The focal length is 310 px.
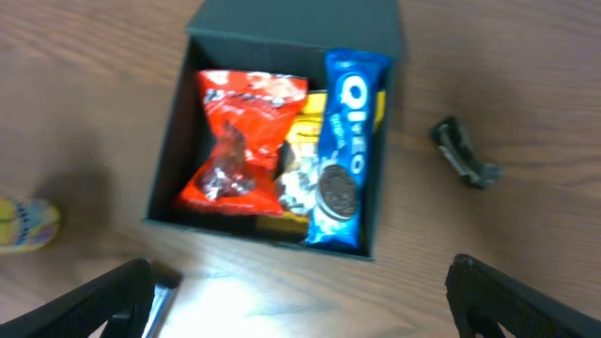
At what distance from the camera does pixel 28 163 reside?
35.0cm

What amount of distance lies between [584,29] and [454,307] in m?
0.449

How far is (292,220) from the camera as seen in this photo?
29.9cm

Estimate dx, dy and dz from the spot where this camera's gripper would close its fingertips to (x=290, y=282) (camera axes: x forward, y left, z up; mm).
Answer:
(222, 7, -85)

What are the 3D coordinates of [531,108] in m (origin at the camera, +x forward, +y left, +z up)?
(0.344, -0.266, 0.067)

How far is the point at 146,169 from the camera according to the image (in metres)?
0.344

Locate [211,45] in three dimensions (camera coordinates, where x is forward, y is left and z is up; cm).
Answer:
(29.9, 8.5, 12.0)

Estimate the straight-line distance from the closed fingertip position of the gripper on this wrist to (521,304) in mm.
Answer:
57

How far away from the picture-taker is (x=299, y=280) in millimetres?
317

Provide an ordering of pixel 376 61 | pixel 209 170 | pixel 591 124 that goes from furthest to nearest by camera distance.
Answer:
pixel 591 124, pixel 209 170, pixel 376 61

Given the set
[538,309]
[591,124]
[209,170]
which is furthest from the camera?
[591,124]

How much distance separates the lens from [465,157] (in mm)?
319

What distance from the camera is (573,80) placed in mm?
349

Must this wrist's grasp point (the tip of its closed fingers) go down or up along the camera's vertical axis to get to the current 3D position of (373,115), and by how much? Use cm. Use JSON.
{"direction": "up", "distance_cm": 8.0}

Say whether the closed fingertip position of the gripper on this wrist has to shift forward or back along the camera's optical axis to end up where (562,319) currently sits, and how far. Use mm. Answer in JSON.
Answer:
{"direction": "back", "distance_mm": 36}

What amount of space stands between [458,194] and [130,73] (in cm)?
40.6

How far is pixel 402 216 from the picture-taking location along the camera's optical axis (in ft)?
1.070

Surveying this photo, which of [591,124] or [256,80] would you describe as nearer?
[256,80]

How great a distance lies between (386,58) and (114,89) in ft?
1.030

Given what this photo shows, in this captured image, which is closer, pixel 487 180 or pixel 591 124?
pixel 487 180

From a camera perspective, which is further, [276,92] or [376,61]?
[276,92]

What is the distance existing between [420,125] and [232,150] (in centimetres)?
21.0

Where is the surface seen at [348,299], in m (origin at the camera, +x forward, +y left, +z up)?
(0.312, -0.052, -0.136)

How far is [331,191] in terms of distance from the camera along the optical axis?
0.250 metres

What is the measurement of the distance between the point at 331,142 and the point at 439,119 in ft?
0.525

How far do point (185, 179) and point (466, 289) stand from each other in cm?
28.8

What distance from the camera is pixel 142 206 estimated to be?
33.7 cm
